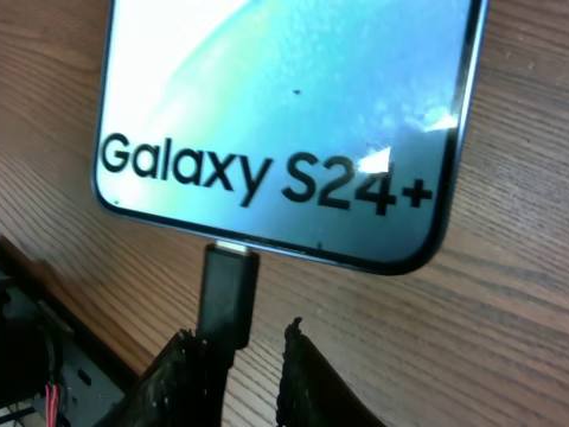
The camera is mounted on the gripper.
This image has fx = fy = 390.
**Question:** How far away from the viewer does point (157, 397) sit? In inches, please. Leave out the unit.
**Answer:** 2.4

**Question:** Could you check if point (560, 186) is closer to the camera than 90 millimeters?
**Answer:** No

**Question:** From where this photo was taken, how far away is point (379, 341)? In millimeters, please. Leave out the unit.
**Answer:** 234

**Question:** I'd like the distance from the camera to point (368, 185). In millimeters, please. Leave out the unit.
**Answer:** 69

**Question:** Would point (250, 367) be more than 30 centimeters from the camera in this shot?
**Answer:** No

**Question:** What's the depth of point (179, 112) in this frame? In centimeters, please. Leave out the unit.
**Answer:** 7.8

